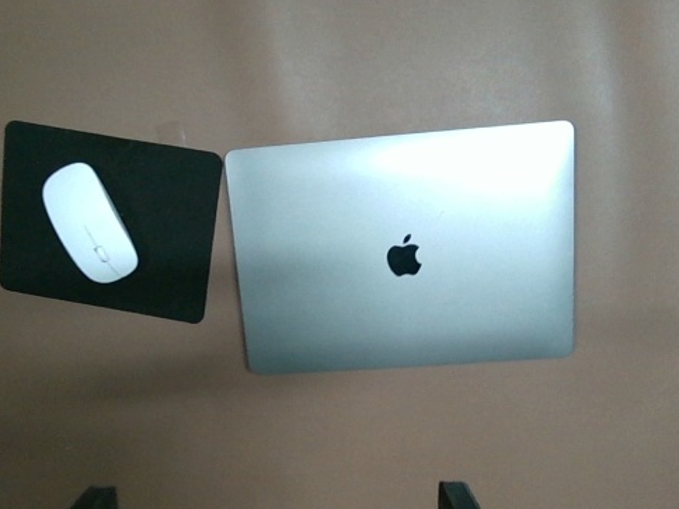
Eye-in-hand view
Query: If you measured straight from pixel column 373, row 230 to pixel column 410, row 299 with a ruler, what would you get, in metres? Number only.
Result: 0.071
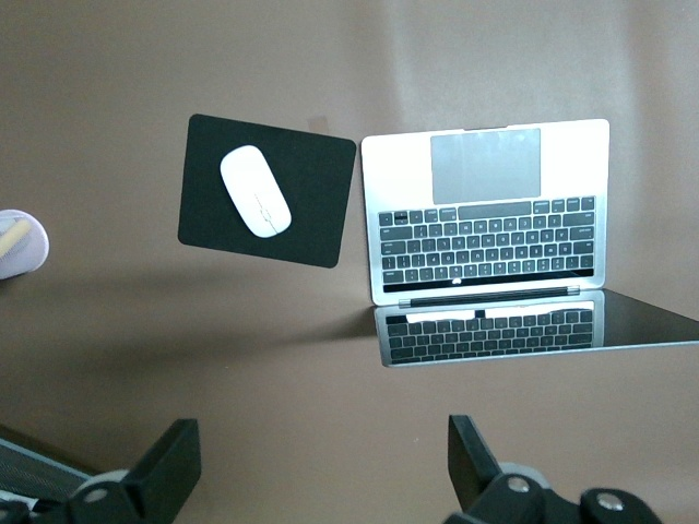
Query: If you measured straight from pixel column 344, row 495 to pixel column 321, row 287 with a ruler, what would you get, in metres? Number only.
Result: 0.304
